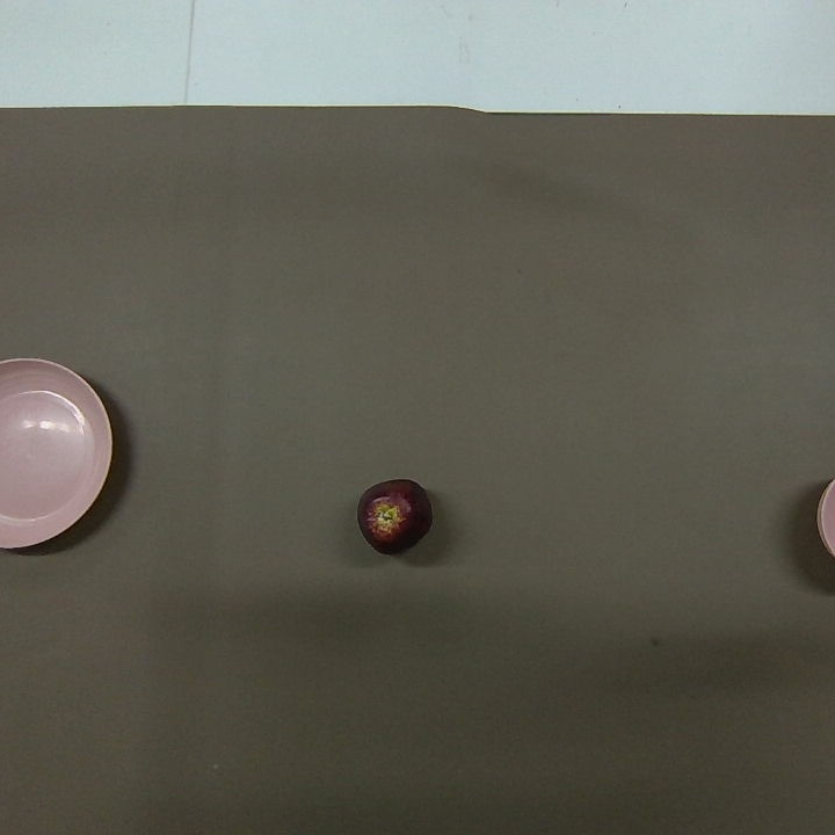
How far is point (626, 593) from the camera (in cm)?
85.3
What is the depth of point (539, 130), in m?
0.928
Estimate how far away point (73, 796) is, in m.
0.812
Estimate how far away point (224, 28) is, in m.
0.942
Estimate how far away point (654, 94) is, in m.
0.940
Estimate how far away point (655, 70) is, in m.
0.942
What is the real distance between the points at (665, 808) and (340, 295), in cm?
65.3
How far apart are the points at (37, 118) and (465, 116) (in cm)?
49.9
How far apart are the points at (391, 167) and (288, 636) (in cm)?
53.8
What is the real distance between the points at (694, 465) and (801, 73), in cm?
49.0
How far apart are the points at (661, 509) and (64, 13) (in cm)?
91.3
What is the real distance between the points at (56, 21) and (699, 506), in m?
0.942
